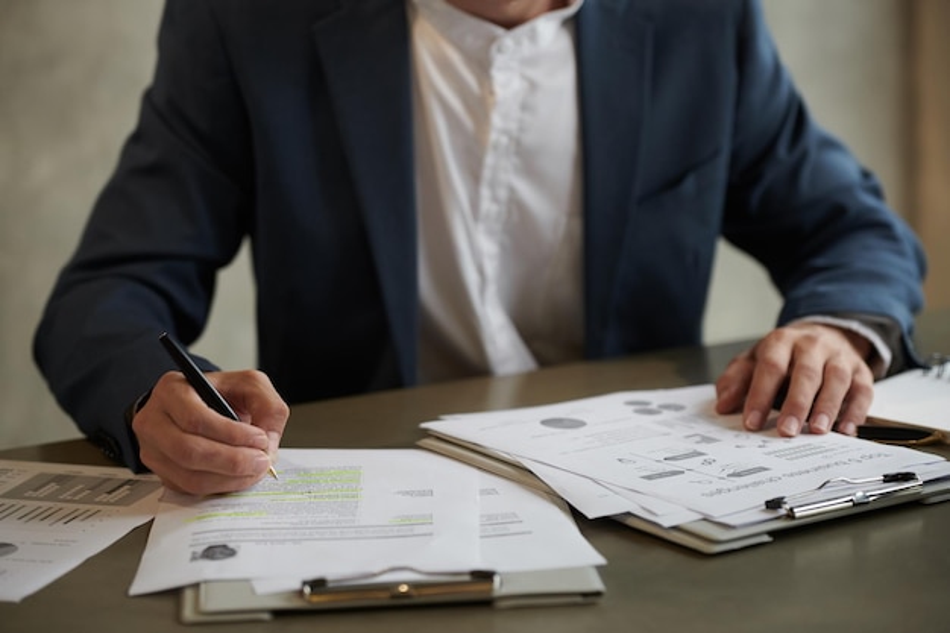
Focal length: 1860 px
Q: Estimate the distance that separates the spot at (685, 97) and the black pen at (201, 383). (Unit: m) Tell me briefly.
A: That's roughly 0.68m.
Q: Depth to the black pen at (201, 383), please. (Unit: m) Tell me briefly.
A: Roughly 1.17m from the viewpoint.
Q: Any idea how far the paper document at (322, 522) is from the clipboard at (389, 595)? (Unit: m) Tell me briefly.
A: Just about 0.10m.
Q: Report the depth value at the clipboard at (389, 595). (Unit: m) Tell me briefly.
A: About 0.99m.
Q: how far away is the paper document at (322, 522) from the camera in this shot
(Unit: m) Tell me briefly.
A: Approximately 1.08m.
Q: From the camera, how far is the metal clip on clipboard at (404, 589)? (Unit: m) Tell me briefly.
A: I'd estimate 0.99m.
